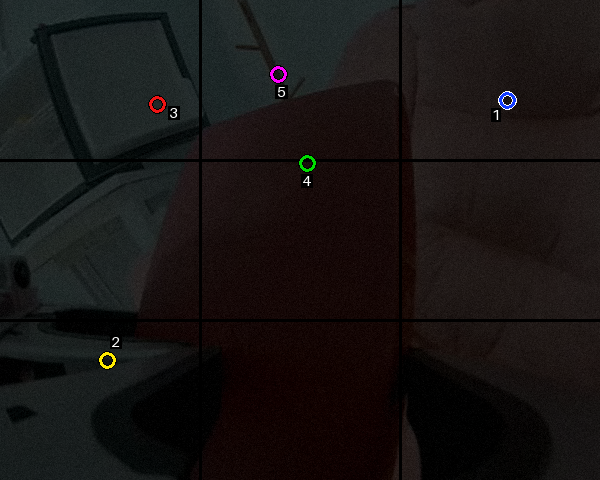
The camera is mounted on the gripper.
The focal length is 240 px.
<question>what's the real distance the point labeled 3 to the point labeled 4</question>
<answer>69.3 cm</answer>
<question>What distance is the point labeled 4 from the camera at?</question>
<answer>9.1 cm</answer>
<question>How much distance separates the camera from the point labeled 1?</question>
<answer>17.2 cm</answer>
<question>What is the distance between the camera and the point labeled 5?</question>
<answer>74.1 cm</answer>
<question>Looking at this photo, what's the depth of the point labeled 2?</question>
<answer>8.1 cm</answer>
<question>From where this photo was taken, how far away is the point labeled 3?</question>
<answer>54.3 cm</answer>
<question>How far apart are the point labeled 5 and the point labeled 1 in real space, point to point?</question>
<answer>78.1 cm</answer>
